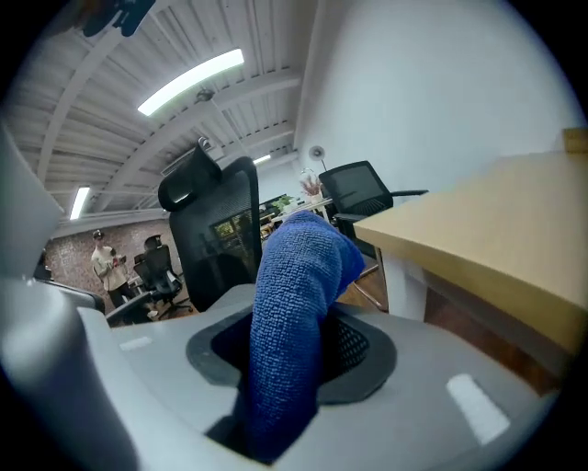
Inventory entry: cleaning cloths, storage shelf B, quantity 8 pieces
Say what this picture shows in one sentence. A wide-angle view shows a blue cloth up close in an office with black chairs, a light wooden desk and a person in the background.
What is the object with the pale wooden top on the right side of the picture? It is a table or desk.
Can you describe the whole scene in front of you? You are in an office-like room with a white corrugated ceiling, bright strip lights and a brick wall in the distance. A blue cloth is in front of you, with black mesh chairs behind it and a wooden-topped desk to the right. A person is standing in the background on the left.
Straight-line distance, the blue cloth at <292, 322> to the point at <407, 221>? 6.5 in.
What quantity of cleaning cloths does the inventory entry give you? The entry gives a quantity of 8 pieces.
